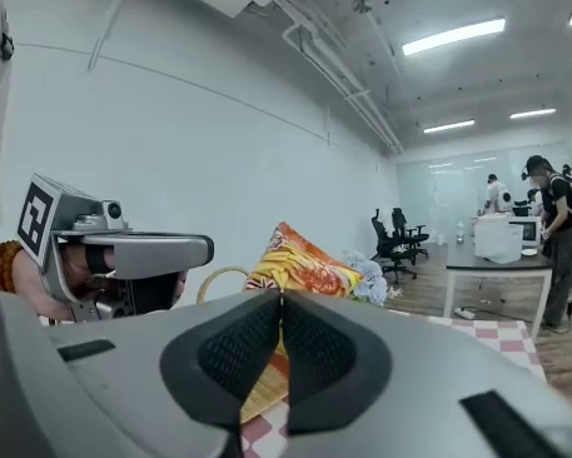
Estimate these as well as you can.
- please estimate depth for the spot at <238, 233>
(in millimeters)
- The camera is 1380 millimeters from the spot at <238, 233>.
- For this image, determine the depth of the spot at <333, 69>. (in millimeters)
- The spot at <333, 69> sits about 1595 millimeters away.
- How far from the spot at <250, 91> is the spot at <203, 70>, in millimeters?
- 461 millimeters or so.
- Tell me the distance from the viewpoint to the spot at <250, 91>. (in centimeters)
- I'd say 134.9 centimeters.
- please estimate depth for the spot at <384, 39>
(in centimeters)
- Around 123.1 centimeters.
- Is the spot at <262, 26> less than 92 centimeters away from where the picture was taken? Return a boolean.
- false
